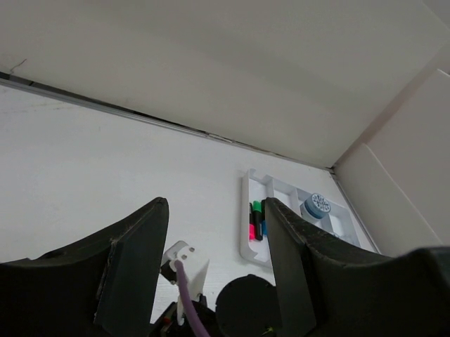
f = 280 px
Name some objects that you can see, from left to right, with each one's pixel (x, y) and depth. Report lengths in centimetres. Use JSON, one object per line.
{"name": "pink marker", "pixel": [252, 227], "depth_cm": 62.9}
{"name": "white plastic tray", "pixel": [255, 185], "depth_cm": 76.2}
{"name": "green marker", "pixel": [257, 215], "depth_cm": 66.1}

